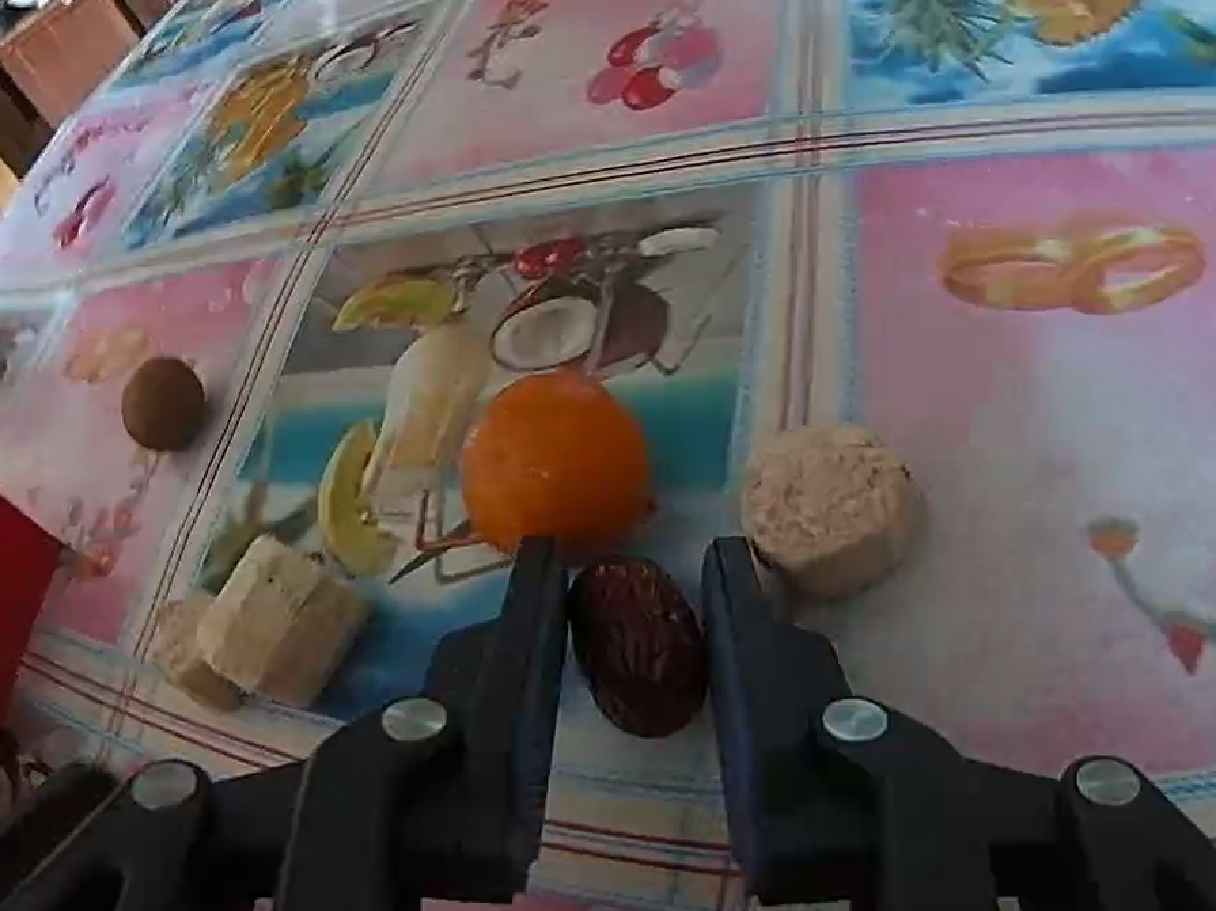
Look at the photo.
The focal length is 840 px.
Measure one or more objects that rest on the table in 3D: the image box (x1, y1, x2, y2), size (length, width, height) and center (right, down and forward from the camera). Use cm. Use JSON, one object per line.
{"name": "beige candy block", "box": [196, 536, 370, 706], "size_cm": [2.7, 1.9, 2.3], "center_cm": [-5.9, 3.4, 14.7]}

